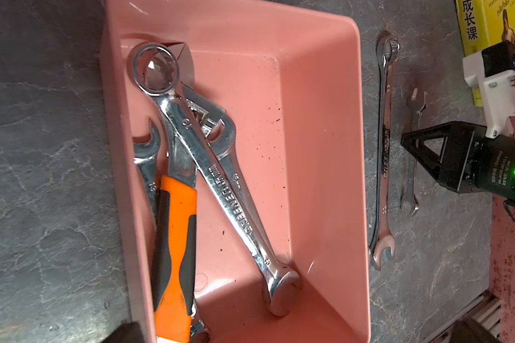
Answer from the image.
Prompt: Estimate the distance between the fingertips and the salmon-pink storage box at <289, 120>.
Response: 8.0 inches.

Prompt: What's the lateral misalignment of the orange handle at <175, 247> relative to the jaws?
Response: Left by 3.2 inches.

Prompt: How far must the end effector move forward until its tips are level with the orange handle at <175, 247>?
Response: 3.9 inches.

